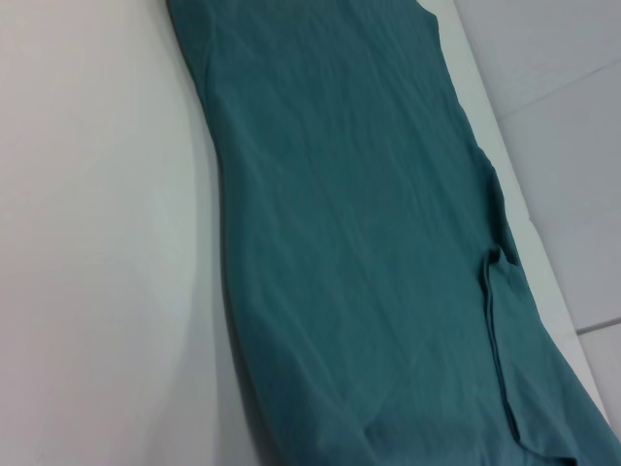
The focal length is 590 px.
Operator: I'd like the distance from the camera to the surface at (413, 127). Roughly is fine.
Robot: 21 inches
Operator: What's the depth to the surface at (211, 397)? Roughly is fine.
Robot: 8 inches
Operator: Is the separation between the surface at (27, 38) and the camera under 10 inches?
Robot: Yes
